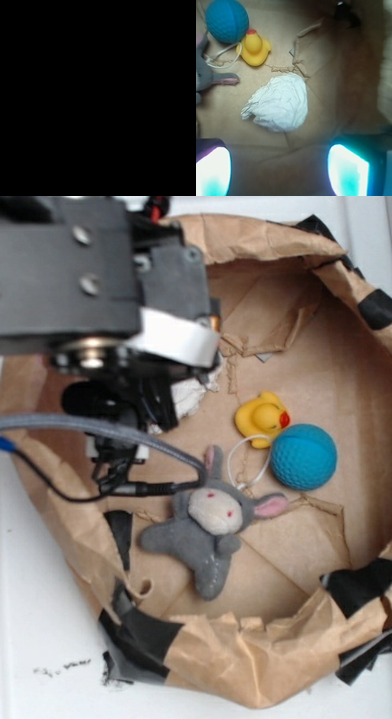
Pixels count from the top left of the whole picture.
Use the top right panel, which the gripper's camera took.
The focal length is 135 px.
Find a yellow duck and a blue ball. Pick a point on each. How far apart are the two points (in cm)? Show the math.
Yellow duck: at (254, 49), depth ≈ 12.8 cm
Blue ball: at (227, 20), depth ≈ 11.0 cm
Offset in the image plane ≈ 2.8 cm
Depth offset = 12.8 - 11.0 = 1.8 cm
Total distance = √(offset in the image plane² + depth offset²) = √(2.8² + 1.8²) = 3.3 cm
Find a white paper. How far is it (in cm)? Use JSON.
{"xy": [279, 101], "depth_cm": 11.2}
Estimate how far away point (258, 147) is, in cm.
14.7
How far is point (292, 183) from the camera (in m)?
0.152
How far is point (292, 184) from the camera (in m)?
0.152
